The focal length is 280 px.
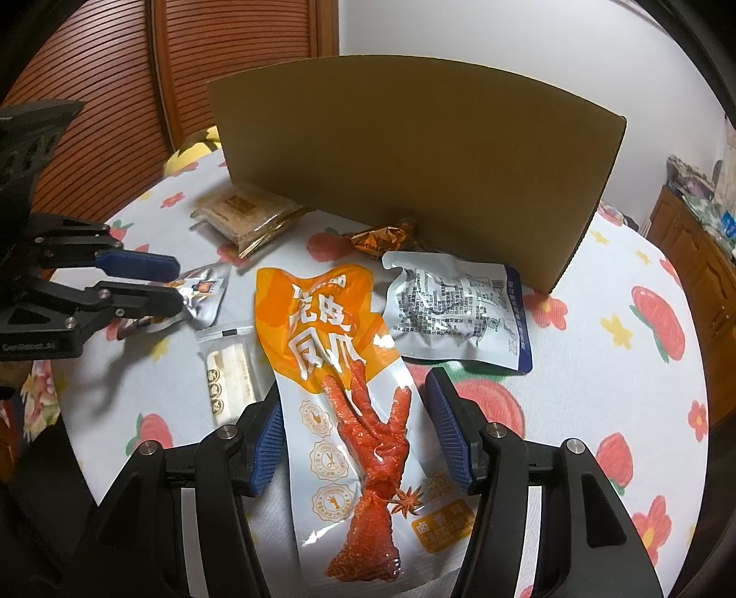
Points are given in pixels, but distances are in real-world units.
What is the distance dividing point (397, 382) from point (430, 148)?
120 mm

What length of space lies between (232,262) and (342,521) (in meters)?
0.17

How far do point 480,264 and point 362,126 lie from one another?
0.11 metres

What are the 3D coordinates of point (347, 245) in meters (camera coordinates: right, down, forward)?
(-0.009, -0.041, 0.190)

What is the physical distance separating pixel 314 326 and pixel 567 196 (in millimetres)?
140

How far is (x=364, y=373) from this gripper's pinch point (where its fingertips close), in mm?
17

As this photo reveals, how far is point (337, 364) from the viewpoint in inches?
4.43

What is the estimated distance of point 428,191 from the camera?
0.507 ft

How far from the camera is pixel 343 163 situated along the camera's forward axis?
172mm

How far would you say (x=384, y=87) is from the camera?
0.382 ft

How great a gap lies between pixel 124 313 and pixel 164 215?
0.20 metres

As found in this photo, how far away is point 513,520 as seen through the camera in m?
0.04

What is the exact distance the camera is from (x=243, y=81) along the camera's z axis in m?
0.15

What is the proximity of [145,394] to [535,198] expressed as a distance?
0.770 ft

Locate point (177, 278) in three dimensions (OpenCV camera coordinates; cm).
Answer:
(-12.5, -1.9, 16.4)

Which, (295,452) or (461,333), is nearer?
(295,452)

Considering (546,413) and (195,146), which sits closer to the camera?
(546,413)

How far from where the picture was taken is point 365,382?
11.2 centimetres

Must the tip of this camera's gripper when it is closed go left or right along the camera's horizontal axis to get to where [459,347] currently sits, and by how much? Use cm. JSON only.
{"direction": "right", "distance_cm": 4.5}

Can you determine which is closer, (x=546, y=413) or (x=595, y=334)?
(x=546, y=413)

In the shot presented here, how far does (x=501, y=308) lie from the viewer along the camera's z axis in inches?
5.40

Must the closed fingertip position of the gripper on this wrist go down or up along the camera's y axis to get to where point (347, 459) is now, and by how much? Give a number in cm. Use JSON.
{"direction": "down", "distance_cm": 1.8}

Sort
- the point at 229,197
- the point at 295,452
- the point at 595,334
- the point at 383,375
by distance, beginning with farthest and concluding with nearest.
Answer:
the point at 229,197 → the point at 595,334 → the point at 383,375 → the point at 295,452

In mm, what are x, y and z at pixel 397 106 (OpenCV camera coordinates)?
(19, -106, 123)

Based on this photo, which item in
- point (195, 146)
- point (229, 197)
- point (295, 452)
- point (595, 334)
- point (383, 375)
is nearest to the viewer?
point (295, 452)

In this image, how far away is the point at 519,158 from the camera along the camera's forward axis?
0.11m

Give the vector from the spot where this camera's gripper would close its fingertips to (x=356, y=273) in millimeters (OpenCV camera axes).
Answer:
(-3, -54, 24)
